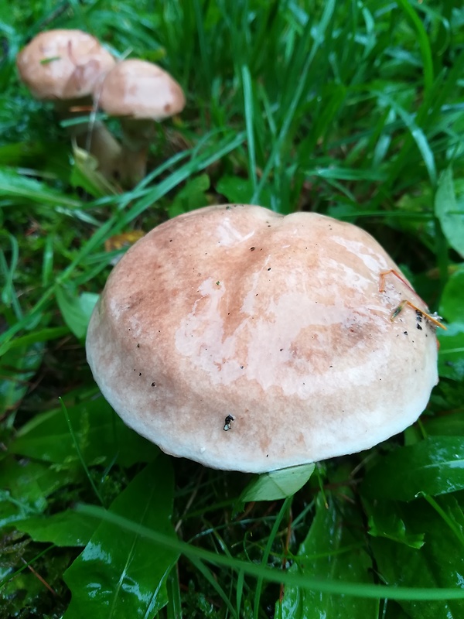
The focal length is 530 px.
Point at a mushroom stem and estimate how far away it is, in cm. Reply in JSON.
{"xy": [93, 138], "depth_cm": 29.9}
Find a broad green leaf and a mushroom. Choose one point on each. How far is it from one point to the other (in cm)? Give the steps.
Broad green leaf: at (88, 436), depth: about 19.0 cm
Mushroom: at (263, 340), depth: about 14.4 cm
Gap in the image plane: about 7.0 cm
Depth gap = 19.0 - 14.4 = 4.6 cm
Distance = sqrt(gap in the image plane^2 + depth gap^2) = sqrt(7.0^2 + 4.6^2) = 8.4 cm
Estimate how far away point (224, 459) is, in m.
0.139
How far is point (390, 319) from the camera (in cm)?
15.4
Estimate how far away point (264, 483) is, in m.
0.147
